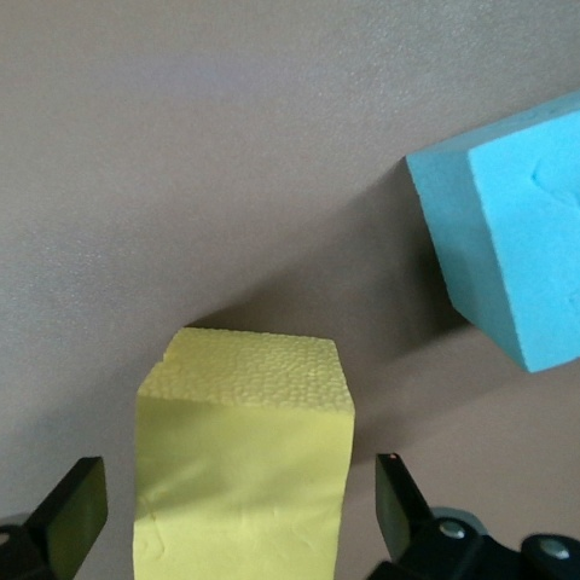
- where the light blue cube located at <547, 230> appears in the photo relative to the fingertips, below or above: above
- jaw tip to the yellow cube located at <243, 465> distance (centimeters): 4
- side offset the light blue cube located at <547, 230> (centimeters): 7 to the right
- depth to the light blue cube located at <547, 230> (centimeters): 11
